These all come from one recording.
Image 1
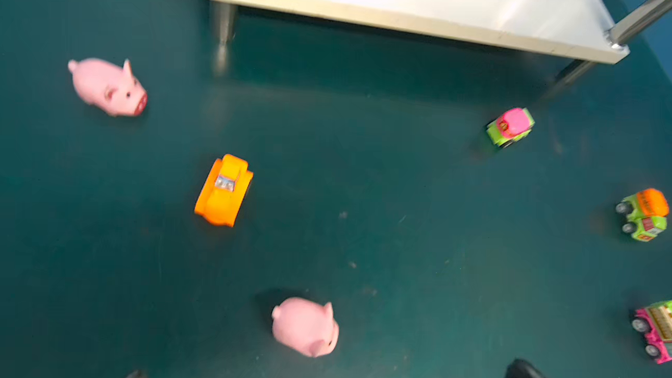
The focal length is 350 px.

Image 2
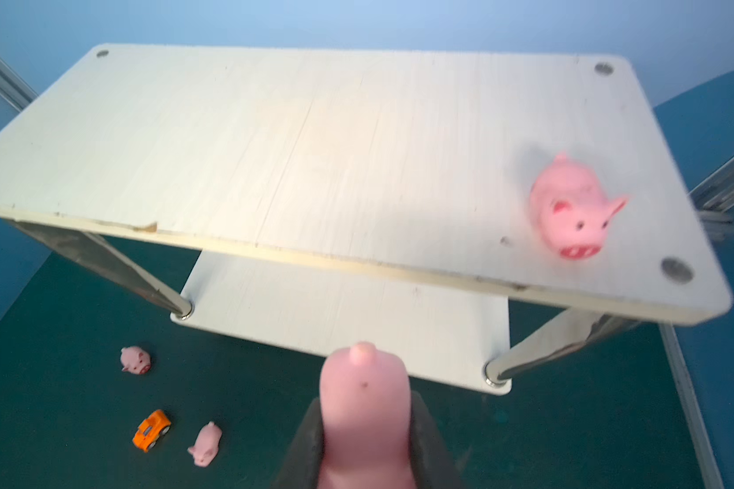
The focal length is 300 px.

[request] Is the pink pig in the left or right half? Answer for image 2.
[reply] Right
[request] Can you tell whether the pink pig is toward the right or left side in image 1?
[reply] Left
